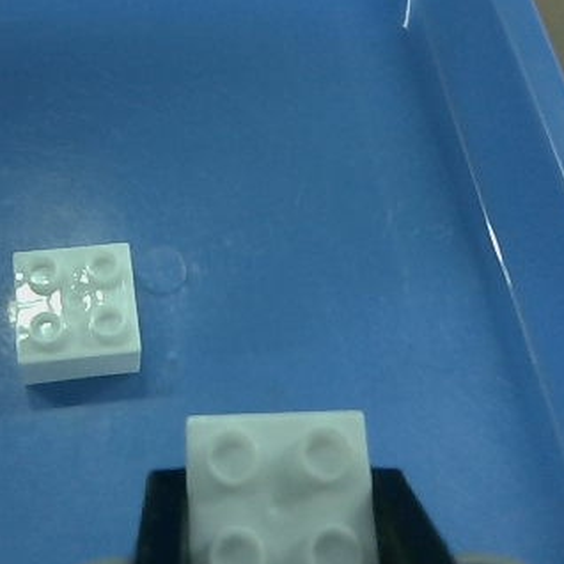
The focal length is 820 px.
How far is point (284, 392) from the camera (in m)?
0.234
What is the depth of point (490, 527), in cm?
22.3
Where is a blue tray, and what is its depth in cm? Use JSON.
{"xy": [281, 80], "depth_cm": 28.5}
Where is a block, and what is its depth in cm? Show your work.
Pixel: (277, 481)
Edges: (189, 515), (371, 506)
Span in the image = sqrt((371 - 189)**2 + (515 - 506)**2) = 182 px
Physical span ~ 3.1 cm
Depth = focal length * physical span / span in the image = 820 * 3.1 / 182 = 14.0 cm
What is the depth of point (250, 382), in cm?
23.5
